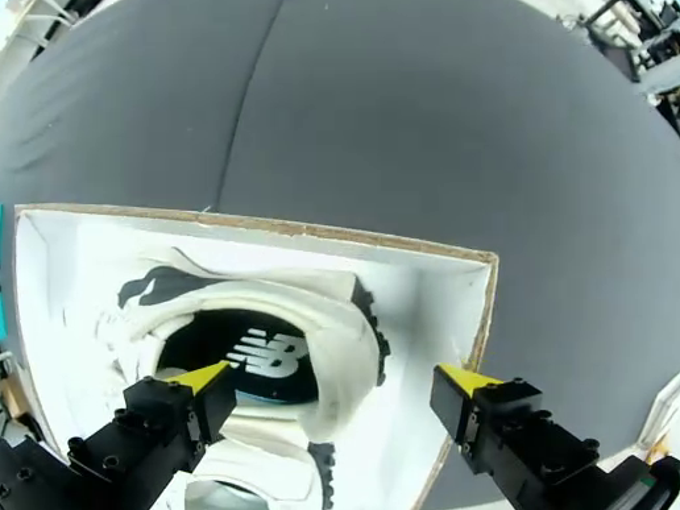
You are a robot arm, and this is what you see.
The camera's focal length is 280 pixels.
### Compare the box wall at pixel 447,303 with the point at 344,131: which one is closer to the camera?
That's the box wall at pixel 447,303.

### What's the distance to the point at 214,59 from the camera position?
Around 20.7 cm.

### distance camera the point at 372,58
Its depth is about 20.6 cm.

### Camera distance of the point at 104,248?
Close to 21.4 cm.

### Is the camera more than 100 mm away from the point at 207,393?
Nope.

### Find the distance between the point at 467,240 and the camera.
That's 21.1 cm.

